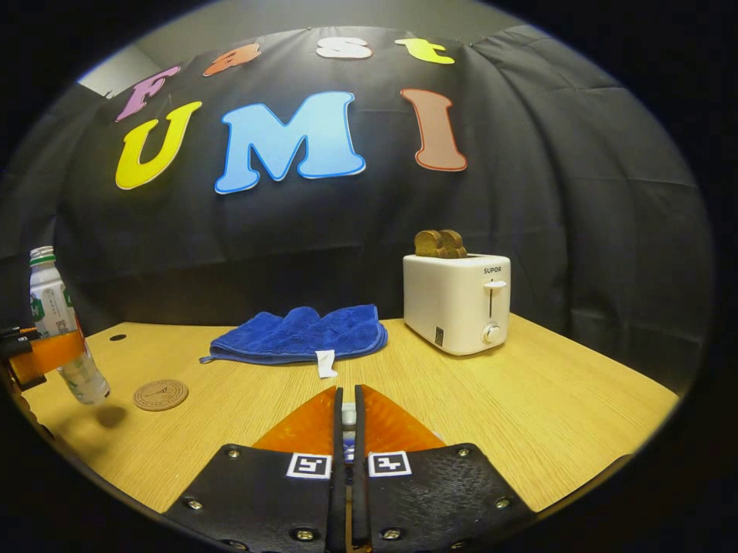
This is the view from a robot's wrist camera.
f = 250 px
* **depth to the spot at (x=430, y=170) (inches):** 23.3
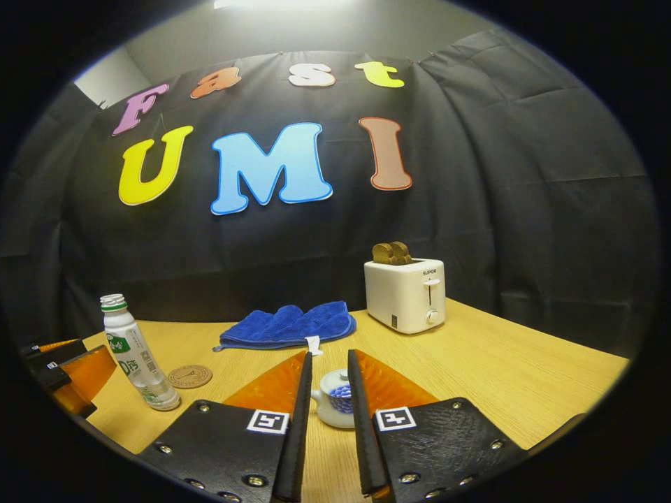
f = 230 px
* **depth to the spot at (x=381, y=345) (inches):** 16.2
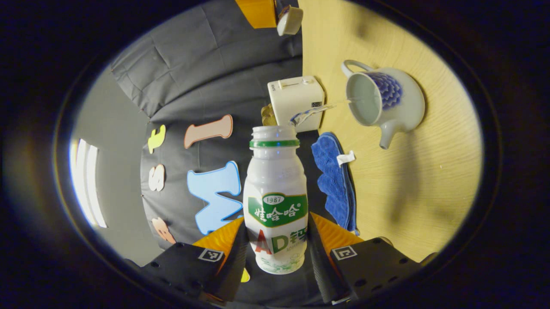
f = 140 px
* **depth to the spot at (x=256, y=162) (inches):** 4.0
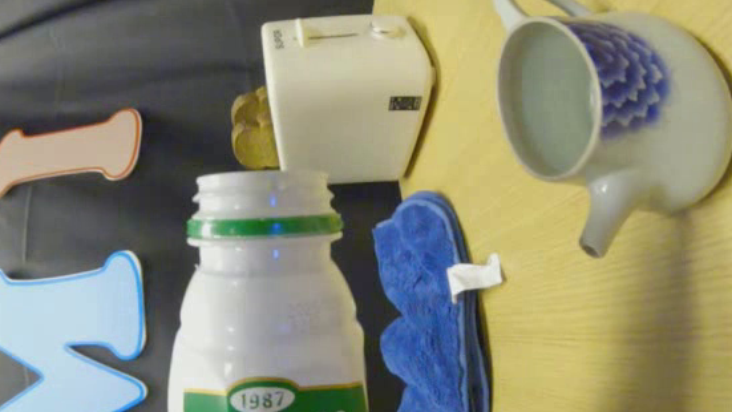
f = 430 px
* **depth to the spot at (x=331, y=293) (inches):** 4.0
